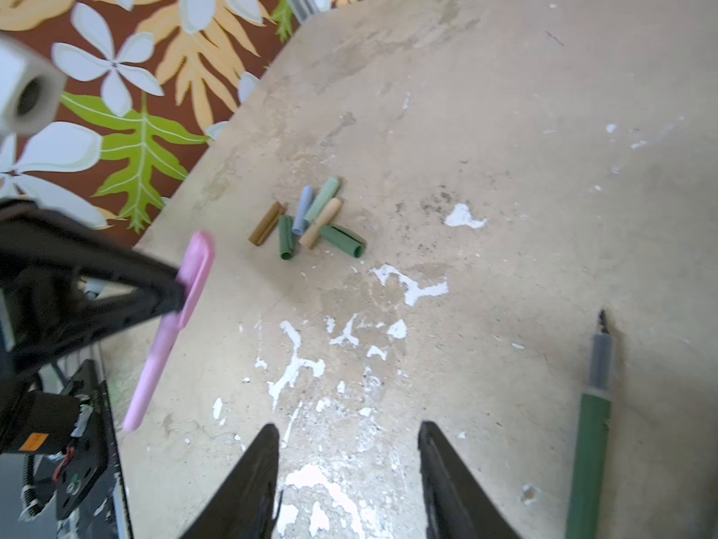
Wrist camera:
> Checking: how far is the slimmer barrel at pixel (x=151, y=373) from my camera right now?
about 182 millimetres
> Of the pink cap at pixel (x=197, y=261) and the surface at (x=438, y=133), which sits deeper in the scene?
the surface at (x=438, y=133)
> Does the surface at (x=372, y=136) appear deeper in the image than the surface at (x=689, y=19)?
yes
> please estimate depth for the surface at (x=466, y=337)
about 203 millimetres
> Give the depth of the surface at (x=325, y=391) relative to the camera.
about 236 millimetres
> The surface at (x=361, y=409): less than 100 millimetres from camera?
no
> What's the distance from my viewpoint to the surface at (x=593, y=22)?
about 266 millimetres
